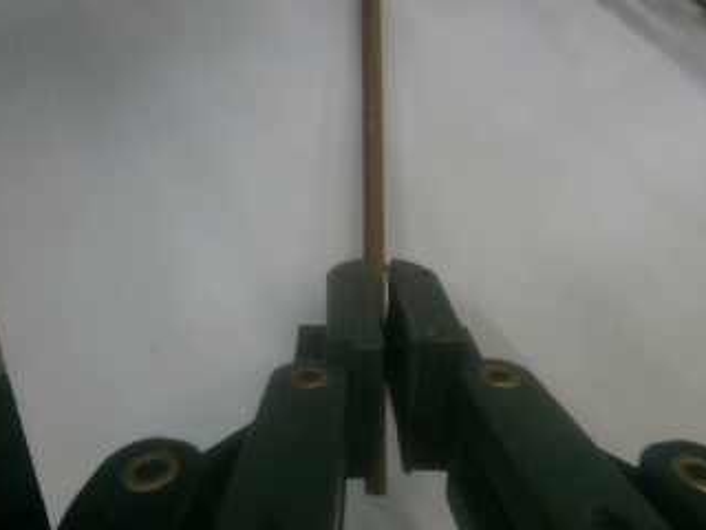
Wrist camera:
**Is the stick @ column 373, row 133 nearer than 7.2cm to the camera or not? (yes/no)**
No.

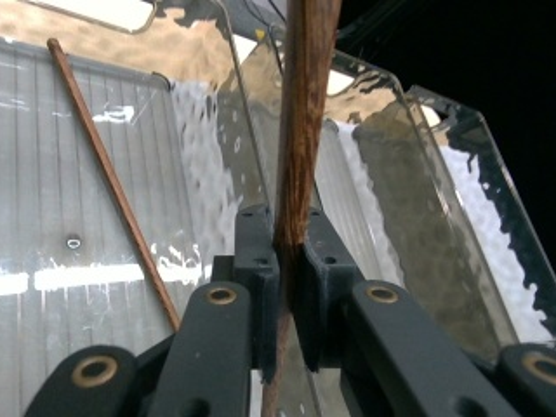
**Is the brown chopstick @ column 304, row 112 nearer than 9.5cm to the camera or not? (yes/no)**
Yes.

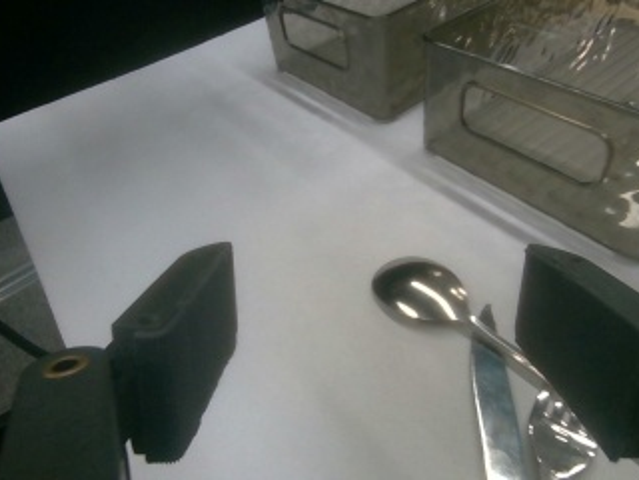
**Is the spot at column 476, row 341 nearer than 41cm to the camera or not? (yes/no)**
Yes.

